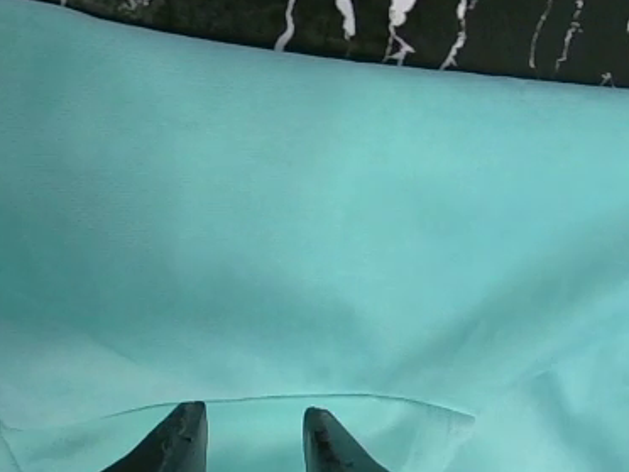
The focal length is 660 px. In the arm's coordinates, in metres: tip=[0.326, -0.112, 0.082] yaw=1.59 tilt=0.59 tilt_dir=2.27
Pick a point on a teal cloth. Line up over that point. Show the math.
Teal cloth: at (88, 224)
Where the gripper would land: (154, 300)
Offset right in the image ≈ -0.017 m
Offset up in the image ≈ 0.026 m
Image right, in the arm's axes = (cos(yaw), sin(yaw)) = (cos(1.59), sin(1.59)) = (-0.019, 1.000)
Image up, in the arm's axes = (-sin(yaw), cos(yaw)) = (-1.000, -0.019)
Move = offset right × image right + offset up × image up = -0.017 × (-0.019, 1.000) + 0.026 × (-1.000, -0.019) = (-0.026, -0.017) m
New position = tip + move = (0.326, -0.112) + (-0.026, -0.017) = (0.300, -0.129) m
Distance to move = √((-0.026)² + (-0.017)²) = 0.031 m
Lined up to begin with (within 0.02 m)? 0.031 ≥ 0.02, so no
